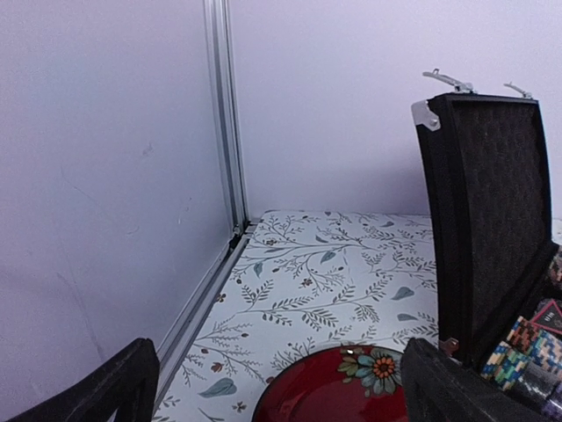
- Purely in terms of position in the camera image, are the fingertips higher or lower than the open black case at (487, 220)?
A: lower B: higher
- A
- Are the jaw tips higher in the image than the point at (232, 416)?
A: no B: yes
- B
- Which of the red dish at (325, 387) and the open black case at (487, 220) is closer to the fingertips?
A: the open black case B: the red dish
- B
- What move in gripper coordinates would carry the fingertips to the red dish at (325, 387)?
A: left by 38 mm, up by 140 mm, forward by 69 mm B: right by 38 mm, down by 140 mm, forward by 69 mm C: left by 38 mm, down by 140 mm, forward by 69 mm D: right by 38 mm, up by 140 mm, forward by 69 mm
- B
